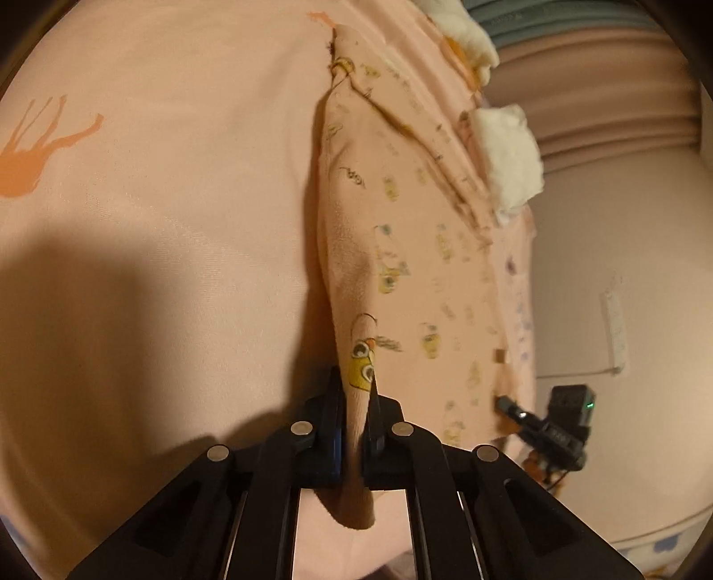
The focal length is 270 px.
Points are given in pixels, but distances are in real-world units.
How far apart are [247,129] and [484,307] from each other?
32.2 centimetres

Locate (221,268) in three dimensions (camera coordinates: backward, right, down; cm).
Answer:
(-10.1, -5.4, -1.5)

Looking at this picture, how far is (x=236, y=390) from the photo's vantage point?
0.315ft

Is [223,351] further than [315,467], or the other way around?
[223,351]

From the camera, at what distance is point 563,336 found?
40.70 inches

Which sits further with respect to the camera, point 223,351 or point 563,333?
point 563,333

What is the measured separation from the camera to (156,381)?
74 mm

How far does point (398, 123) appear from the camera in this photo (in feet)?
0.75

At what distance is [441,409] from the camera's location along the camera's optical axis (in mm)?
194

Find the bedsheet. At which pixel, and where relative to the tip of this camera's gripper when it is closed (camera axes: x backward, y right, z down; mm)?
[147,188], offset (52, -82, -81)

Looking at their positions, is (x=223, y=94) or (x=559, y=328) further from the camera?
(x=559, y=328)

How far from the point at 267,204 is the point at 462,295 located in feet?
0.71

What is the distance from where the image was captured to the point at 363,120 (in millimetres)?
183

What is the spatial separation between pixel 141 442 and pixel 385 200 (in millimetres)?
198

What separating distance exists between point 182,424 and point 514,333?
592 mm

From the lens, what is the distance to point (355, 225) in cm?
12.5

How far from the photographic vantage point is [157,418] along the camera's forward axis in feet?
0.23

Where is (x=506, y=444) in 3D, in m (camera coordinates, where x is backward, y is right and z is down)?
(-0.341, 0.235, 0.216)
